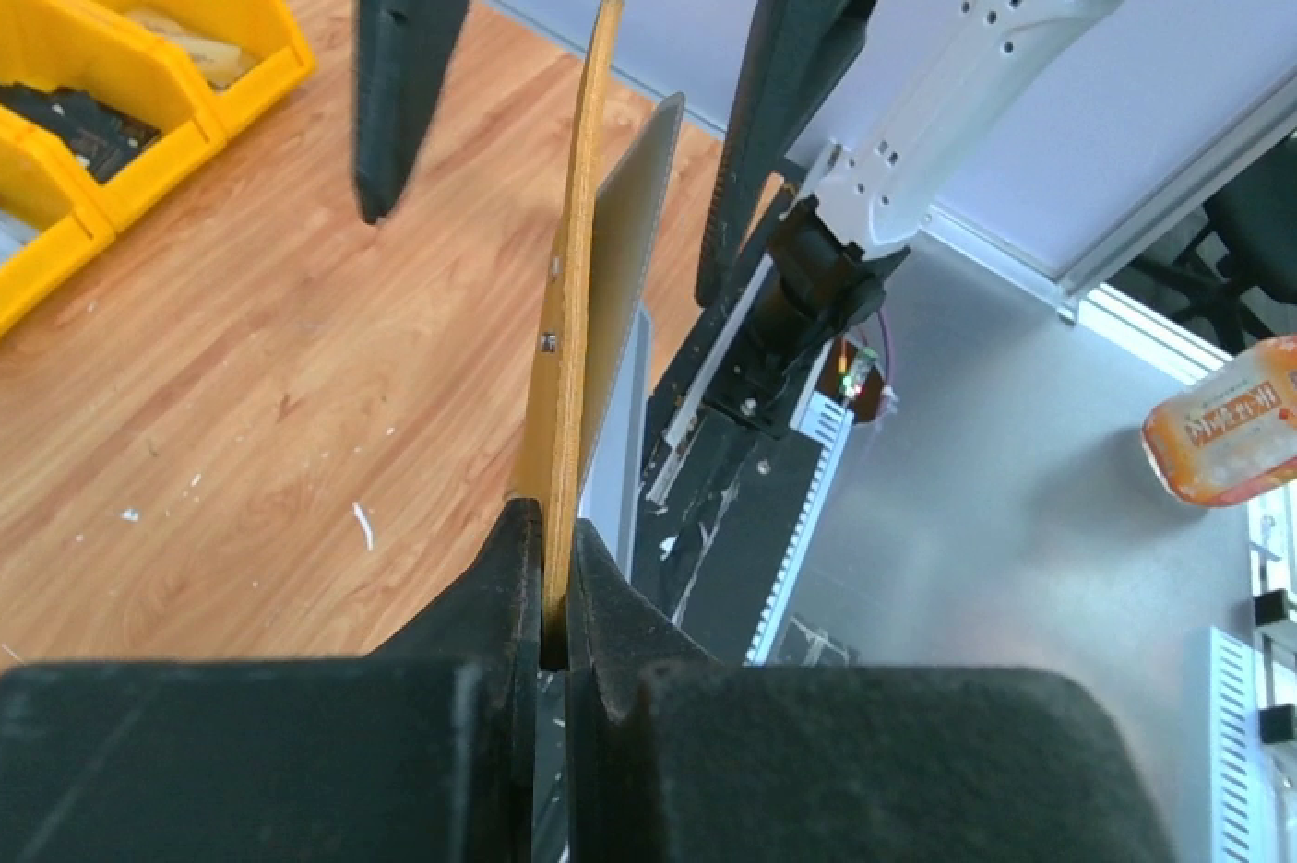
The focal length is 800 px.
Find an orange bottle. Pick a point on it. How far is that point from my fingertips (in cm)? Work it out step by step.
Where the fingertips would meet: pixel (558, 528), depth ≈ 14.9 cm
Orange bottle: pixel (1240, 430), depth ≈ 64.6 cm
Forward = object depth − fingertip depth = 64.6 − 14.9 = 49.7 cm
Right of the fingertips ≈ 55.8 cm
Down from the fingertips ≈ -1.7 cm
Total distance = √(forward² + right² + down²) = √(49.7² + 55.8² + (-1.7)²) = 74.7 cm
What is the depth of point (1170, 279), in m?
2.167
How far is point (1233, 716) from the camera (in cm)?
60.7
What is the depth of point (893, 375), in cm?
70.3
